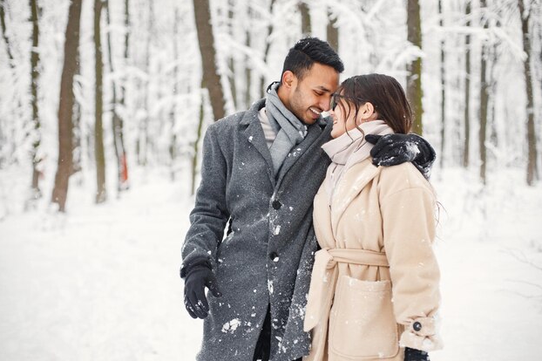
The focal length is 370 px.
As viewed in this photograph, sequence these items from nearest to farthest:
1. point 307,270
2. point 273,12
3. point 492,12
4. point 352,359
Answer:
1. point 352,359
2. point 307,270
3. point 492,12
4. point 273,12

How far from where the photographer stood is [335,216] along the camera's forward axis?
1816mm

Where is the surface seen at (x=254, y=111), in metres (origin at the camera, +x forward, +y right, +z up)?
(2.32, -0.10, 0.43)

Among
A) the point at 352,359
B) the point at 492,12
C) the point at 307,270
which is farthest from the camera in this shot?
the point at 492,12

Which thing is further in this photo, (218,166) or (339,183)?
(218,166)

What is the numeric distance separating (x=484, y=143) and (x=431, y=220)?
16.5 metres

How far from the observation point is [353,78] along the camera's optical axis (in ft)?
6.51

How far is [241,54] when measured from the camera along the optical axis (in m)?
13.7

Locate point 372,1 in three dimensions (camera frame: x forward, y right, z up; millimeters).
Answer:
(14264, 3869, 6821)

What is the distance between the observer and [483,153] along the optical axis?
50.1 feet

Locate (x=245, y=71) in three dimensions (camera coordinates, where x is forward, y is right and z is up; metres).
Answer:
(21.15, -1.45, 6.17)

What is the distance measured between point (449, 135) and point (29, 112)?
1355 inches

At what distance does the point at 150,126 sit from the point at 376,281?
34758 millimetres

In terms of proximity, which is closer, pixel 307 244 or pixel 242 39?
pixel 307 244

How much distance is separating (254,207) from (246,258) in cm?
29

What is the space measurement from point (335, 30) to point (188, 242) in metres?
7.73

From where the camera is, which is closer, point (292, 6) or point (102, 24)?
point (292, 6)

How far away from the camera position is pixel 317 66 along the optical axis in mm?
2213

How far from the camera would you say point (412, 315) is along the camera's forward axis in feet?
4.91

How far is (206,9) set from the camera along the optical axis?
666 cm

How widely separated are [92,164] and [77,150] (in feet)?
41.3

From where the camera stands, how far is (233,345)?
1977mm

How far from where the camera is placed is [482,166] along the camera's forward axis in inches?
583
